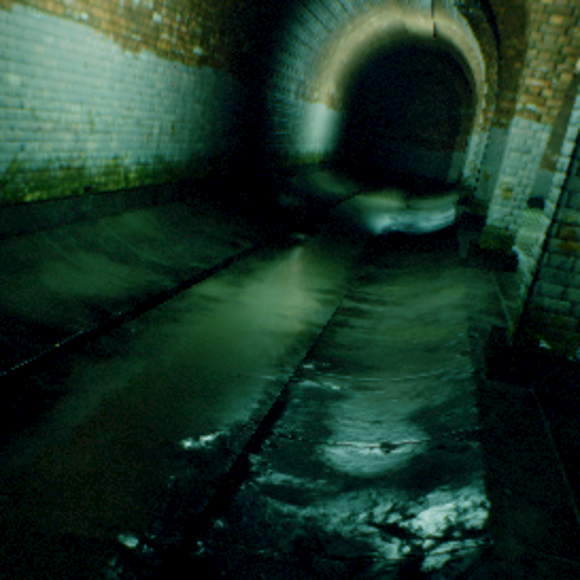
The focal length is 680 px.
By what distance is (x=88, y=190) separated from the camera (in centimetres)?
822

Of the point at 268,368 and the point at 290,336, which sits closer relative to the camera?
the point at 268,368

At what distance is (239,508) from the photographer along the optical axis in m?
3.14

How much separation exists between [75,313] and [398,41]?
72.4 feet

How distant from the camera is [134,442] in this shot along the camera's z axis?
391cm

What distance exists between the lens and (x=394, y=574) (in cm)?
256

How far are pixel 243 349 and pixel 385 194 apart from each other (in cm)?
1996

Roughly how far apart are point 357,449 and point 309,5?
13.3 meters

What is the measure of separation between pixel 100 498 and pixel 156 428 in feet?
2.99

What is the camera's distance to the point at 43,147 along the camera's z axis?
23.5 feet

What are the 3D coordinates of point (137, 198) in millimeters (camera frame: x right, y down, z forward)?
(-2027, -1082, 9350)

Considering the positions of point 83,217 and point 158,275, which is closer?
point 158,275

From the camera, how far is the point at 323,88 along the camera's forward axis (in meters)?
21.4

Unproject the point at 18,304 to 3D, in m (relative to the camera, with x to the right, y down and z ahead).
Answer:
(-2.19, 0.16, 5.50)

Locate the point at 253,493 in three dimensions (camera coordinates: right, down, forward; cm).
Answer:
(-19, 104, 330)

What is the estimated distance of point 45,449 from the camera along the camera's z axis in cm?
366

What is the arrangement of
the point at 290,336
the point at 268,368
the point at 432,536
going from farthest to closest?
the point at 290,336 > the point at 268,368 > the point at 432,536

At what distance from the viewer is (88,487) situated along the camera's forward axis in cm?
334

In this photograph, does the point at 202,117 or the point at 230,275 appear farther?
the point at 202,117

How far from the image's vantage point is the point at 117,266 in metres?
7.31

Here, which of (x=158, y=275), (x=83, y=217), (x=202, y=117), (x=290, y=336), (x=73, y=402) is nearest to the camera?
(x=73, y=402)

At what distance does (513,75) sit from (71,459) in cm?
1227

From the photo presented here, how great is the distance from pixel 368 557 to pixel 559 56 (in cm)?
776
